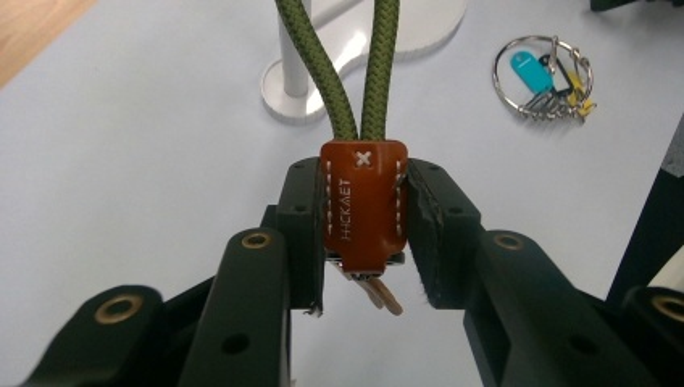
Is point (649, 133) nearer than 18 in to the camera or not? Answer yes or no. Yes
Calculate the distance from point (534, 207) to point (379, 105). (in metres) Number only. 0.255
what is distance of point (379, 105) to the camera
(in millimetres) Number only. 109
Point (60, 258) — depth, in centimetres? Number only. 25.1
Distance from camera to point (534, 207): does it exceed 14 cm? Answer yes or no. Yes
